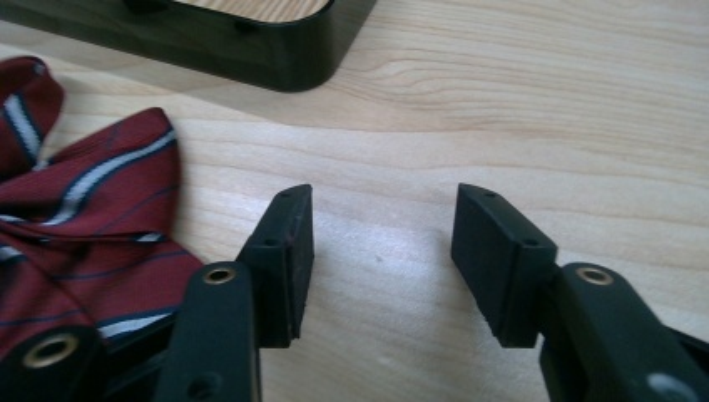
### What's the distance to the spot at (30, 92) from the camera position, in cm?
12.5 cm.

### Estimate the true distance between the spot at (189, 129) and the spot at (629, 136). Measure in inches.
I'd say 6.4 in.

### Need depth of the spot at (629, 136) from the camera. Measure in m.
Close to 0.131 m.

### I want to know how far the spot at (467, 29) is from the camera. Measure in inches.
Looks like 6.4 in.

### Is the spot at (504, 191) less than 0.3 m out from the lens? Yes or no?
yes

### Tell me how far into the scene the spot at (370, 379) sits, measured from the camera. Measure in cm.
Its depth is about 9.5 cm.

